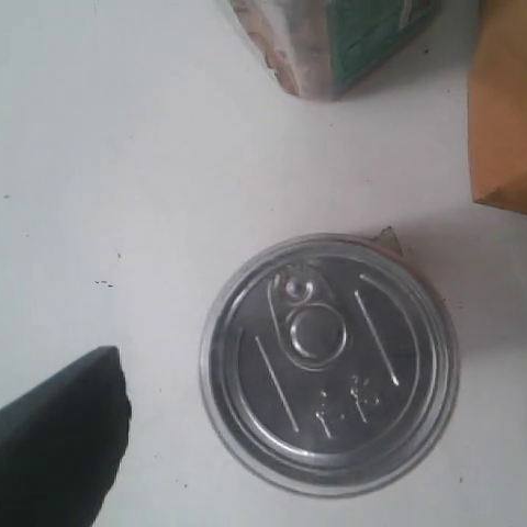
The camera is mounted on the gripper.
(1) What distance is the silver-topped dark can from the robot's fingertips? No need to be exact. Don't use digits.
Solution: Four centimetres.
